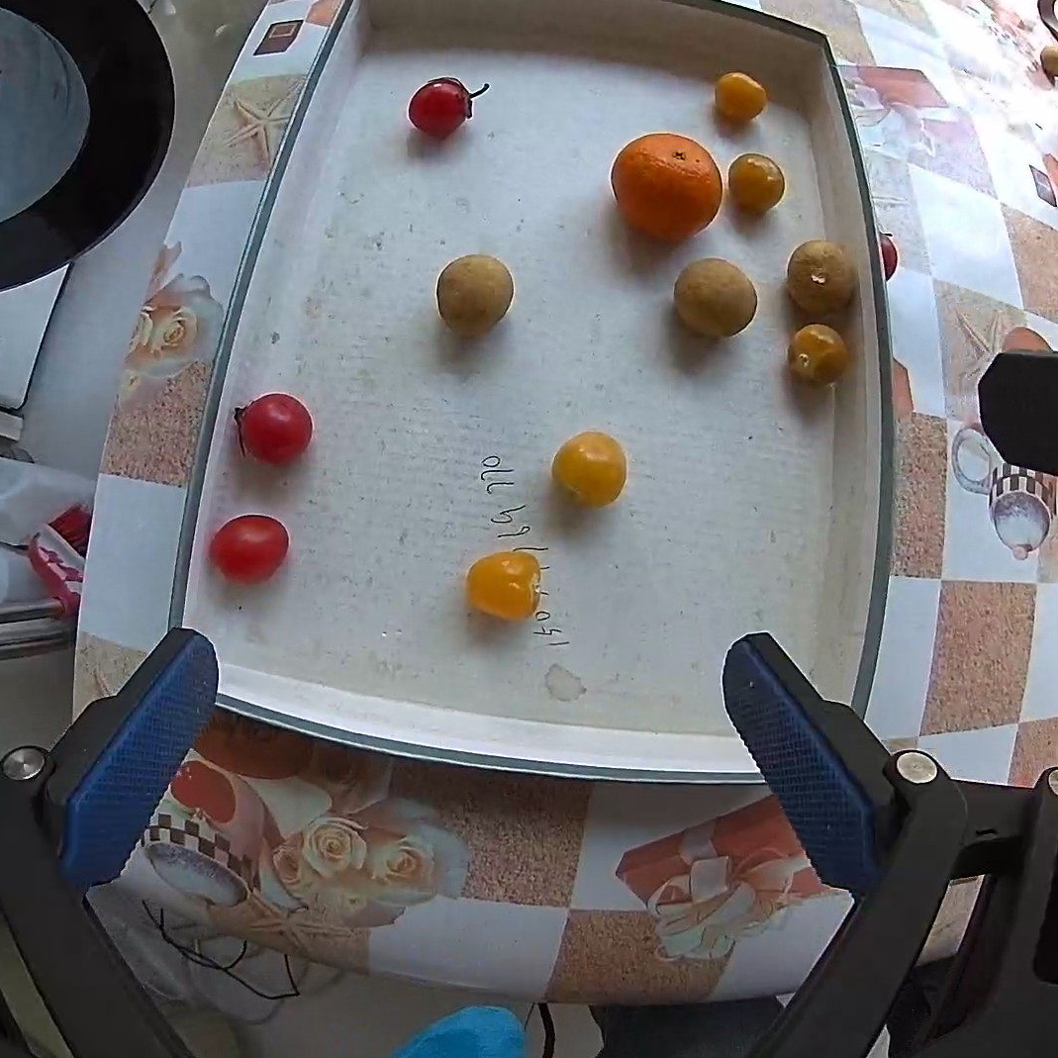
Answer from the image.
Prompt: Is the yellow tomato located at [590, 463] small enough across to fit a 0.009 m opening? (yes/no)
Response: No

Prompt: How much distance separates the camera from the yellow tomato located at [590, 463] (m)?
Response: Roughly 0.174 m

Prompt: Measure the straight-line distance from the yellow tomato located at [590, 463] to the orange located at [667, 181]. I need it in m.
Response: Roughly 0.096 m

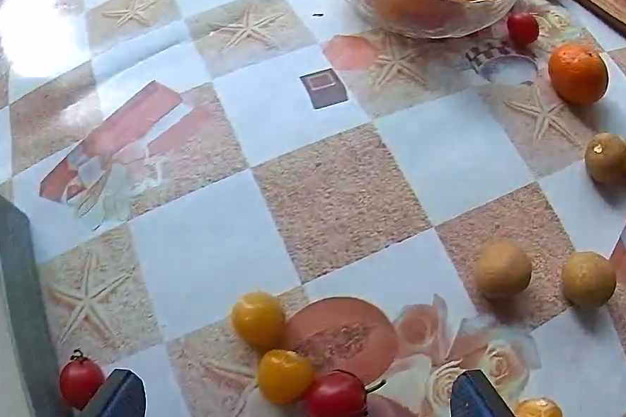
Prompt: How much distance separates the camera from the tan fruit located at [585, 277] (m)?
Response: Roughly 0.161 m

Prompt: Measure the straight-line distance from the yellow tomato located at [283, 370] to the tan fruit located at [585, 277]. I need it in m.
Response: Roughly 0.136 m

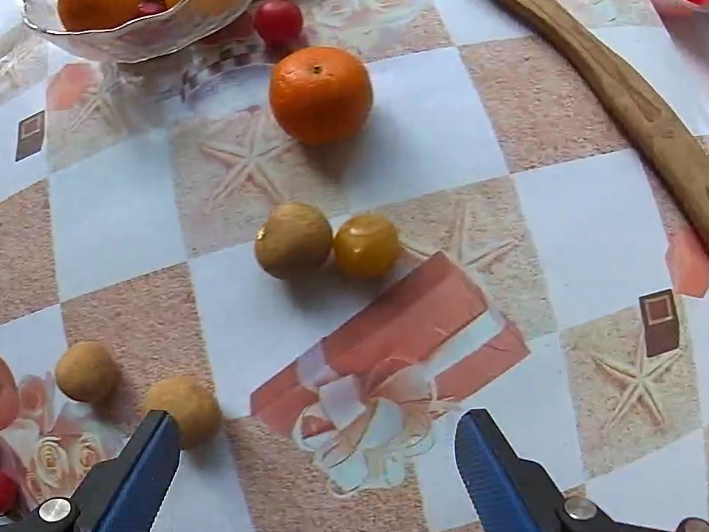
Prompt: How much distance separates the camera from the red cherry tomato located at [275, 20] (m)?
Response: Roughly 0.164 m

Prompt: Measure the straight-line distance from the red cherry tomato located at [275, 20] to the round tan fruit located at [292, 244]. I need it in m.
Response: Roughly 0.100 m

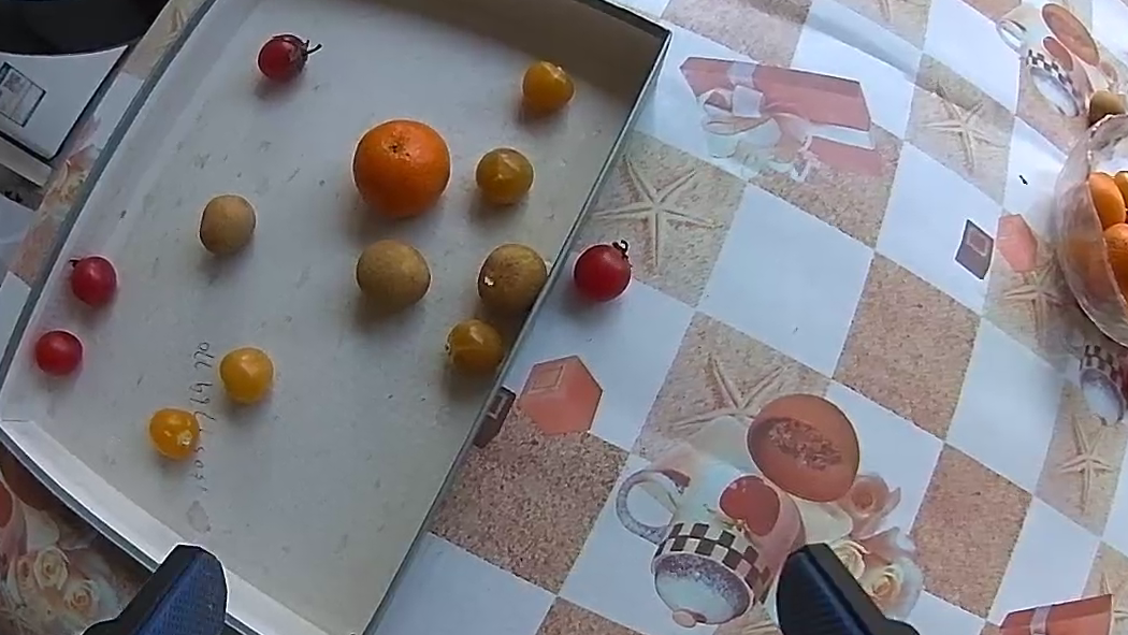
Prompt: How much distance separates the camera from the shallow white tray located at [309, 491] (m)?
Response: Roughly 0.258 m

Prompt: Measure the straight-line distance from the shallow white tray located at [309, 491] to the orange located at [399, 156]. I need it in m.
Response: Roughly 0.138 m

